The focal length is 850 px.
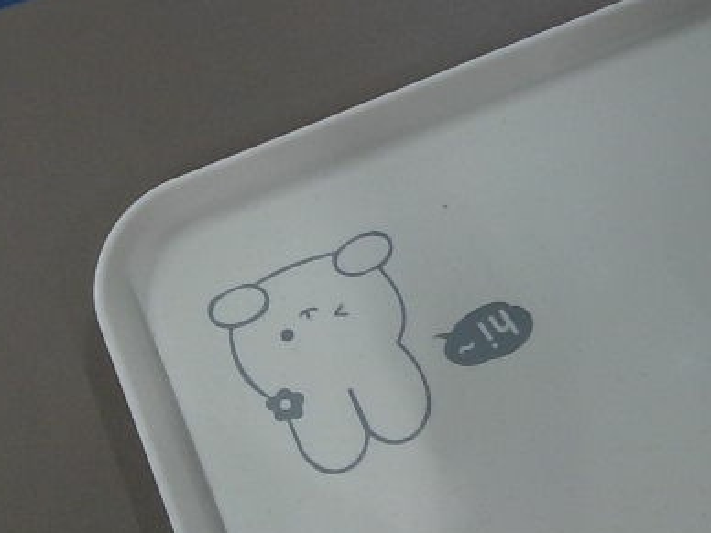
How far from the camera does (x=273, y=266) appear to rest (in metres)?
0.262

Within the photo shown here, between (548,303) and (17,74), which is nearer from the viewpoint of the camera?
(548,303)

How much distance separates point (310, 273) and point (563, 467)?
0.093 metres

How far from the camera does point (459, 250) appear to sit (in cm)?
26.5

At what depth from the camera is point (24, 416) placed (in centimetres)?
24.8

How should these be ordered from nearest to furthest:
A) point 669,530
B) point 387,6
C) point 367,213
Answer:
point 669,530, point 367,213, point 387,6

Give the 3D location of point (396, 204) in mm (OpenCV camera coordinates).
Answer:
(13, -20, 269)

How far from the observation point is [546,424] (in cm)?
25.0

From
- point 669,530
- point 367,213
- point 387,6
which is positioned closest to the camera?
point 669,530

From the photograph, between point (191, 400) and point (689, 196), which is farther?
point (689, 196)

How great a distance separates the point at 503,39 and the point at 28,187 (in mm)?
165

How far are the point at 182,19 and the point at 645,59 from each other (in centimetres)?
15.7

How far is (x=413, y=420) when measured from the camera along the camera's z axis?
24.9cm

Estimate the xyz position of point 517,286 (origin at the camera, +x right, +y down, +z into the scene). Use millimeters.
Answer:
(49, 6, 262)

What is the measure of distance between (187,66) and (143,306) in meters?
0.085

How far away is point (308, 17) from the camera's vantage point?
0.954 feet

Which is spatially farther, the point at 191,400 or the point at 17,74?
the point at 17,74

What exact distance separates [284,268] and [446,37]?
99mm

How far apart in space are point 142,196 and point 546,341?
13.1cm

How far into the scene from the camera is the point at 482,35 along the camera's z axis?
29.0 cm

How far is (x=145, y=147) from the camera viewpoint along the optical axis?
0.275 meters

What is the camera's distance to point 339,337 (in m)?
0.256

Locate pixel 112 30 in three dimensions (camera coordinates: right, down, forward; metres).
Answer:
(-0.083, -0.081, 0.288)
